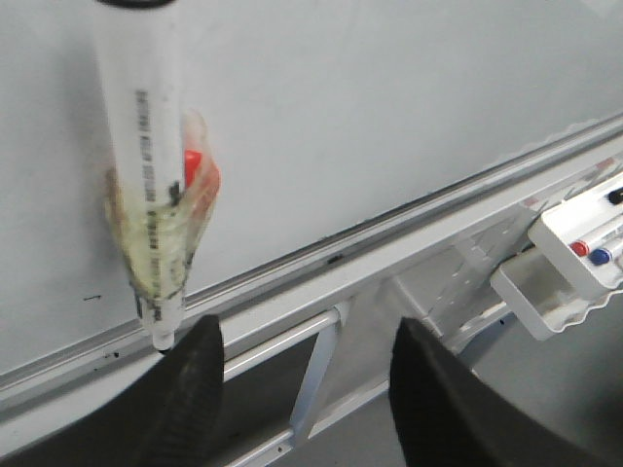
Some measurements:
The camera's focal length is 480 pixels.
Let me know the depth of the spot at (531, 165). 30.4 centimeters
Work out how much farther the spot at (132, 367) lies from the camera than the spot at (321, 90) does. 7.3 centimeters
What distance separates the spot at (515, 265) from the camera? 51.9 centimeters
What is the direct line distance between the spot at (531, 165) and the spot at (515, 265)? 24.5 centimeters
Which is at a greater distance from the camera, the spot at (247, 50) or the spot at (494, 50)? The spot at (494, 50)
So how far away from us is the spot at (212, 348) in this picture? 9.5 centimeters
